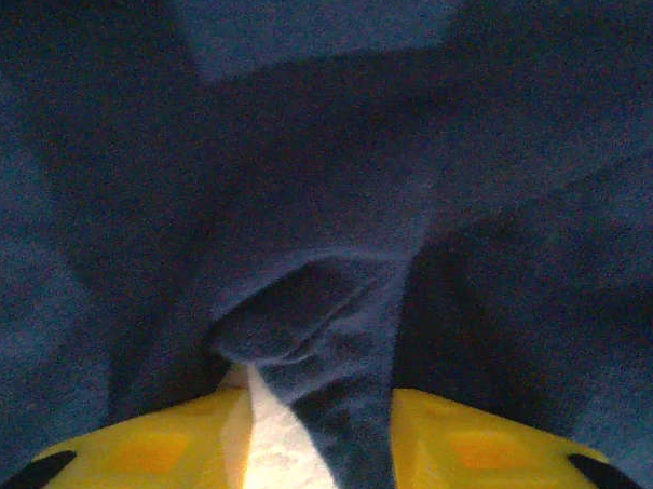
- In which lateral direction, left or right, does the navy cloth @ [423, 219] sit relative to the gripper?
= right
- In the gripper frame, how far must I translate up or down so I'm aligned with the navy cloth @ [423, 219]? Answer in millimeters. Just the number. Count down as positive.
= -44
